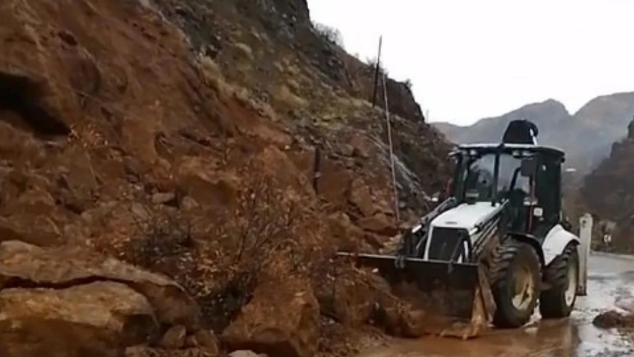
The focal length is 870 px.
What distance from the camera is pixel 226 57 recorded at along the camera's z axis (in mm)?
22082

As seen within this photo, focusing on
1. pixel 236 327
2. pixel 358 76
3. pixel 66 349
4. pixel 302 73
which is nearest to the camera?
pixel 66 349

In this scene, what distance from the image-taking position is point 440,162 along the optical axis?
91.0ft

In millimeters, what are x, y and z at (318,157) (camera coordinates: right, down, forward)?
(32, -446, 18345)

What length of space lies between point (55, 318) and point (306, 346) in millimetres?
3002

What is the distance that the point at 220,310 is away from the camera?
9508mm

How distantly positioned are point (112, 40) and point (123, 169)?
141 inches

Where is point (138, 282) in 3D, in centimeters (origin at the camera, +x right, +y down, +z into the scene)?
(-171, 99, 829)

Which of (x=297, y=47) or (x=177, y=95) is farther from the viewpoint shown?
(x=297, y=47)

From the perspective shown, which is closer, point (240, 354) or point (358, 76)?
point (240, 354)

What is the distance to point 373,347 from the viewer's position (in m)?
10.6

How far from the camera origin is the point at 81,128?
1194 cm

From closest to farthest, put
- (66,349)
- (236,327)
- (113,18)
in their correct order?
(66,349) → (236,327) → (113,18)

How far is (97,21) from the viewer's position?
14618 mm

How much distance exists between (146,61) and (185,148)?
2073 mm

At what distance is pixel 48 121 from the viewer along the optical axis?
11.4m

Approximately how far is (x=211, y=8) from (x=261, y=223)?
1529cm

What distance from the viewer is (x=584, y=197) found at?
261 feet

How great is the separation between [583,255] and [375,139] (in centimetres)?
838

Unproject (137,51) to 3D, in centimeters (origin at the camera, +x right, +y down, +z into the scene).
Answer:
(-315, -224, 1527)

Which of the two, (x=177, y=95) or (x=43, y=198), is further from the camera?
(x=177, y=95)

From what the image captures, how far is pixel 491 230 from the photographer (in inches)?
518

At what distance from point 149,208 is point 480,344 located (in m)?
4.57
